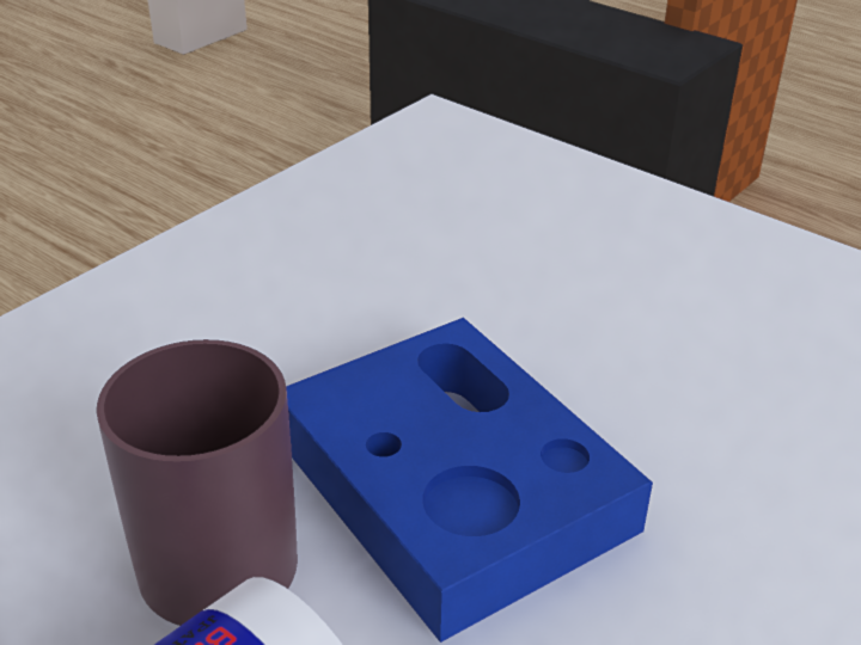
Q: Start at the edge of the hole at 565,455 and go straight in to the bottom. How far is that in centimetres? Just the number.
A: 0.4
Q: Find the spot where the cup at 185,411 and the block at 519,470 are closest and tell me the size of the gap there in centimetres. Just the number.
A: 1.8
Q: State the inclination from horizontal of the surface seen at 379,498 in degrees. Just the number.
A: 0
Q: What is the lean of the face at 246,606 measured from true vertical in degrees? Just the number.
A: 70
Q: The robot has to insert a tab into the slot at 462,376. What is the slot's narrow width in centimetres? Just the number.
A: 2.1
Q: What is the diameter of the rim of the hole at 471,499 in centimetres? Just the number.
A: 3.2
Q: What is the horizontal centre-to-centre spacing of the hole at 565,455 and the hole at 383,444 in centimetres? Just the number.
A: 6.2
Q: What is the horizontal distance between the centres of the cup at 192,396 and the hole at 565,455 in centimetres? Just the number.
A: 11.9
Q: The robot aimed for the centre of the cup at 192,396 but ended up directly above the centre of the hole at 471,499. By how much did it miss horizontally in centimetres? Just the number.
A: 8.4
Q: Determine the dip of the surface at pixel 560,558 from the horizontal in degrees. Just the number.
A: 90
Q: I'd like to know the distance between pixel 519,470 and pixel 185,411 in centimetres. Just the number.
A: 11.1
